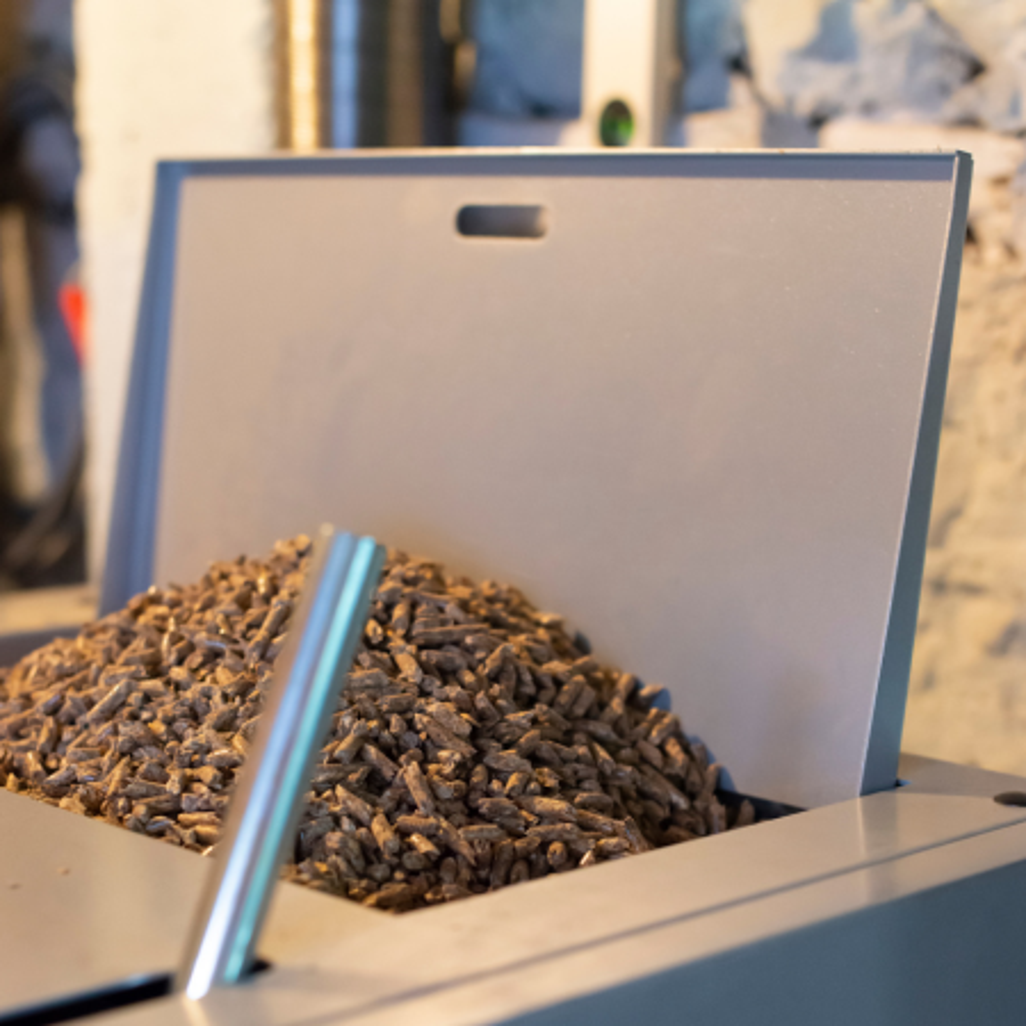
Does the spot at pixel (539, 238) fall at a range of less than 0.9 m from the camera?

no

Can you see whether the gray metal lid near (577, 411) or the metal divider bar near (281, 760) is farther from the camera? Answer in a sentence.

I think the gray metal lid.

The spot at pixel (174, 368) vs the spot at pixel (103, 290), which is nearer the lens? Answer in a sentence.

That's the spot at pixel (174, 368).

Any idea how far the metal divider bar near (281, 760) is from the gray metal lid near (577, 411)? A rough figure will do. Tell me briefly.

Around 0.5 m, point to point.

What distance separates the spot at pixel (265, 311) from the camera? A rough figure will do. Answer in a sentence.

The depth is 1.6 m.

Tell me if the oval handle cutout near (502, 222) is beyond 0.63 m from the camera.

yes

